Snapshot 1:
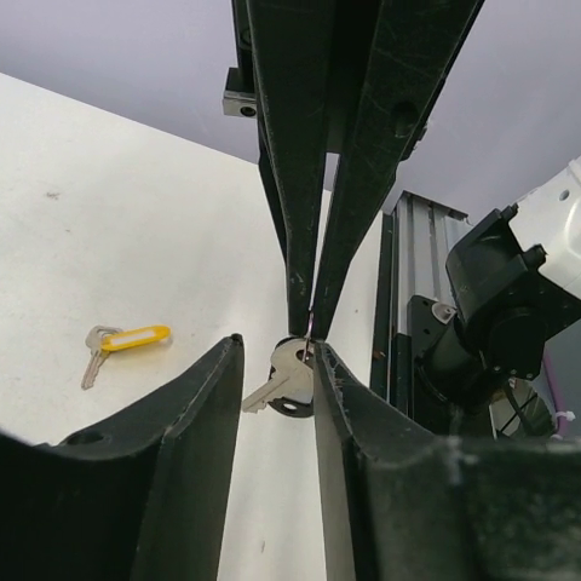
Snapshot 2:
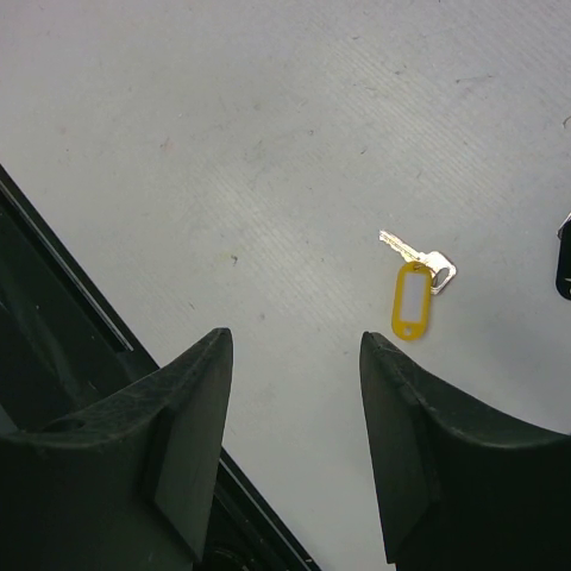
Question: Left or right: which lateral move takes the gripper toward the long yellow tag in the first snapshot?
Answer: left

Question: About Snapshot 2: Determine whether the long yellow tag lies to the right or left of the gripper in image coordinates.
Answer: right

